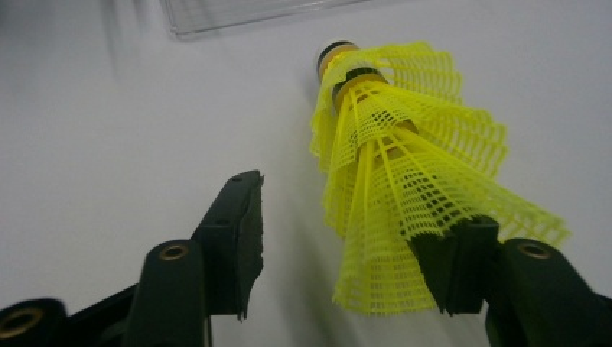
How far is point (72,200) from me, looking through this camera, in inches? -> 5.4 inches
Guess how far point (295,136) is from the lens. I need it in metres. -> 0.162 metres
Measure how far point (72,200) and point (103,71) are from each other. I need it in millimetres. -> 87 millimetres
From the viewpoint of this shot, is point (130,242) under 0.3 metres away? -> yep
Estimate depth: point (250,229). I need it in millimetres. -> 79 millimetres
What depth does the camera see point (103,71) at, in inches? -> 7.2 inches
